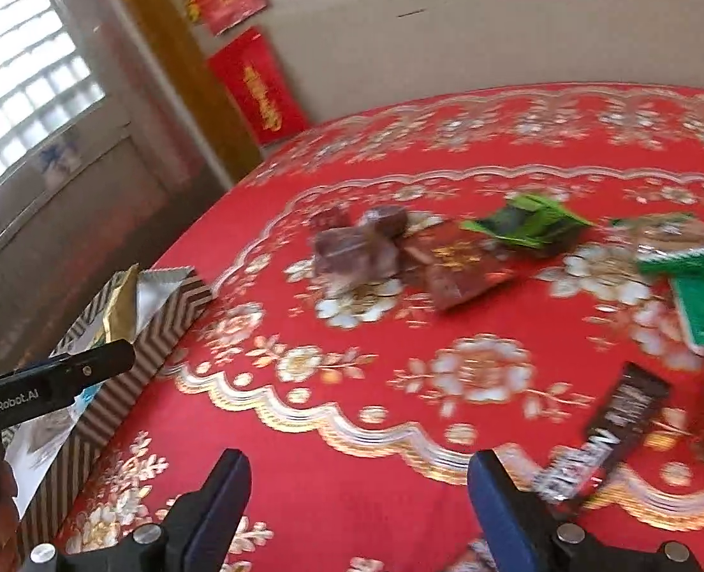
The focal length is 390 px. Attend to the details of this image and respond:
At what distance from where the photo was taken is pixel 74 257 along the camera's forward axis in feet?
1.964

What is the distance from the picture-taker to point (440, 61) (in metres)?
0.560

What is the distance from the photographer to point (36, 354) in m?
0.532

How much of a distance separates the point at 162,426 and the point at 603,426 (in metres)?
0.274

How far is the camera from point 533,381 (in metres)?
0.166

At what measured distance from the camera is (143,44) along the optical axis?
0.635 metres

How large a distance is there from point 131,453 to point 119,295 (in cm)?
18.8

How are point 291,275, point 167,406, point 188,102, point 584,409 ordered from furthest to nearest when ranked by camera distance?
1. point 188,102
2. point 291,275
3. point 167,406
4. point 584,409

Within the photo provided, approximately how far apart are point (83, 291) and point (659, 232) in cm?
80.2

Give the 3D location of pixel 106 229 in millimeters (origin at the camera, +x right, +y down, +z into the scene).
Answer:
(-471, -127, 651)

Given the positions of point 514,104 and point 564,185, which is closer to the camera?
point 564,185

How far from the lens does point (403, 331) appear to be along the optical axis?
0.226 m

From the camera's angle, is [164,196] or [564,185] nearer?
[564,185]

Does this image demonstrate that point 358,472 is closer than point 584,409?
No

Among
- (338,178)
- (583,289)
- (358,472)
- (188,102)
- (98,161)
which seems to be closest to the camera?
(358,472)

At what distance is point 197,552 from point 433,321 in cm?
18.0

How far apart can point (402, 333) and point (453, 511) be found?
0.358 ft

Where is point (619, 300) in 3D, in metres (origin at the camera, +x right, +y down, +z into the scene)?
(0.144, 0.002, 0.177)

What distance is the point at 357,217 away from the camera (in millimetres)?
356

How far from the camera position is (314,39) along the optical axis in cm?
62.2

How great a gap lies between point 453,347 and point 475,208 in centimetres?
13.9

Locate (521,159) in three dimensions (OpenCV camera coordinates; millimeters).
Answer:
(156, -124, 332)

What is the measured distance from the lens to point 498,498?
0.075 m
